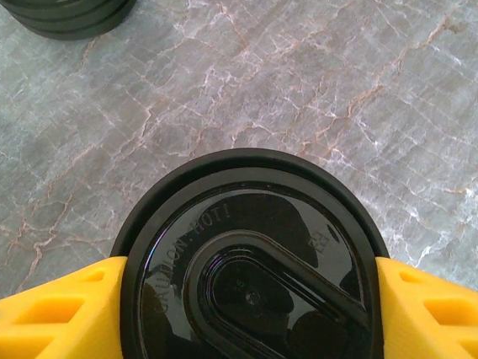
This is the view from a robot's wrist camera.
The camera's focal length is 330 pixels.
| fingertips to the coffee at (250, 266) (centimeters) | 0.6 |
